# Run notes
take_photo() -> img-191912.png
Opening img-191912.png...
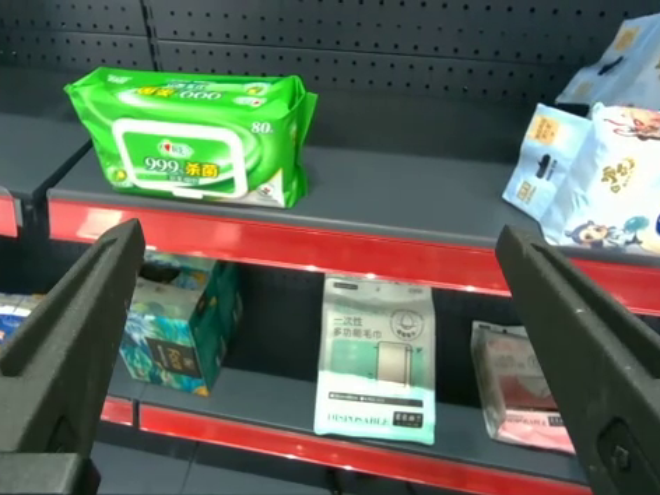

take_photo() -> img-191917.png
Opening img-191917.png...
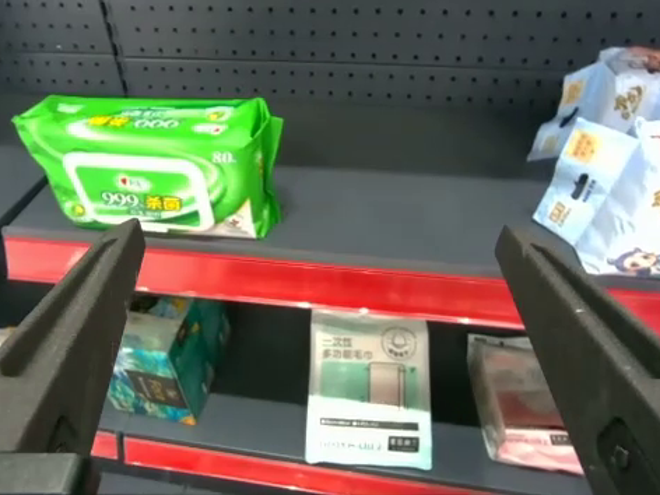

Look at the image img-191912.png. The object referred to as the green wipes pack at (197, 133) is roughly 19.3 centimeters long.
